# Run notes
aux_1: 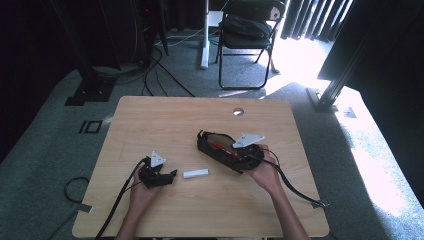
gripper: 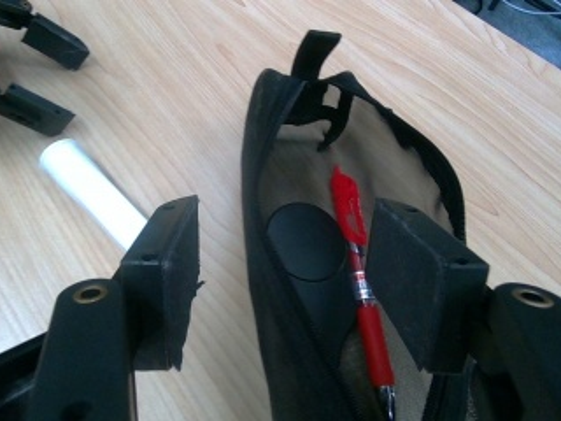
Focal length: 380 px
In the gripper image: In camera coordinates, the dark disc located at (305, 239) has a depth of 22 cm.
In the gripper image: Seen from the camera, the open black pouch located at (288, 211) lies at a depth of 23 cm.
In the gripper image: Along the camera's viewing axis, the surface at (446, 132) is 30 cm out.
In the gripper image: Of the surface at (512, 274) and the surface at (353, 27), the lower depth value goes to the surface at (512, 274).
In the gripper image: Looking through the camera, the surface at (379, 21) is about 37 cm away.
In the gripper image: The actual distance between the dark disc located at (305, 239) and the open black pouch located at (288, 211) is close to 2 cm.
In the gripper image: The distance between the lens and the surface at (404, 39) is 36 cm.
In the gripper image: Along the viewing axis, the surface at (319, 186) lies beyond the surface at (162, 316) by 18 cm.
